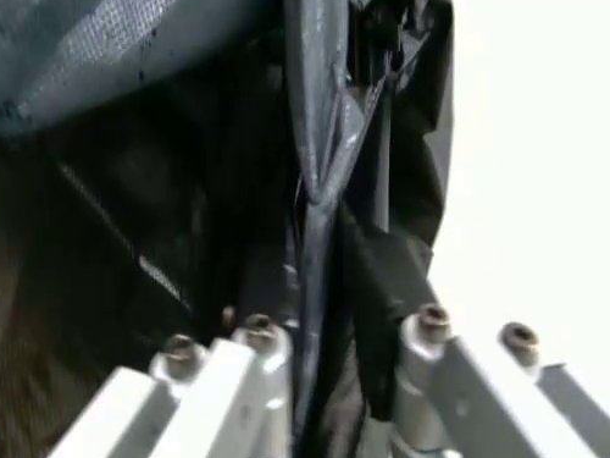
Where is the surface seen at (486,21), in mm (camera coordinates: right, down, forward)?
(122, -105, 277)

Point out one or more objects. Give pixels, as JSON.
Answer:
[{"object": "garbage bag", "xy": [132, 117]}]

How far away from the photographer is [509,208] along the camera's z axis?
297mm

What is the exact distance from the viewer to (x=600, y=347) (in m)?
0.314

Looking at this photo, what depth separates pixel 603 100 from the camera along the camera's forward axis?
0.286 metres

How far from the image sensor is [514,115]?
0.942ft

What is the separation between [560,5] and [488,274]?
14.4 centimetres

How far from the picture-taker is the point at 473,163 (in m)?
0.292

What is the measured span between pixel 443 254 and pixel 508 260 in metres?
0.047

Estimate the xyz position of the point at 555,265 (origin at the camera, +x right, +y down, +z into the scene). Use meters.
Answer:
(0.183, 0.020, 0.304)

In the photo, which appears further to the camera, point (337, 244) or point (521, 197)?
point (521, 197)

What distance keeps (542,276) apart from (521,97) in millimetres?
100

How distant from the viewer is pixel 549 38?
280 mm

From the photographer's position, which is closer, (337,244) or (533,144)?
(337,244)

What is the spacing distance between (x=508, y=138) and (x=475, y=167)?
1.04 inches

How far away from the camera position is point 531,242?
0.988 ft

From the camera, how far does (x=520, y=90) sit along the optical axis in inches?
11.21
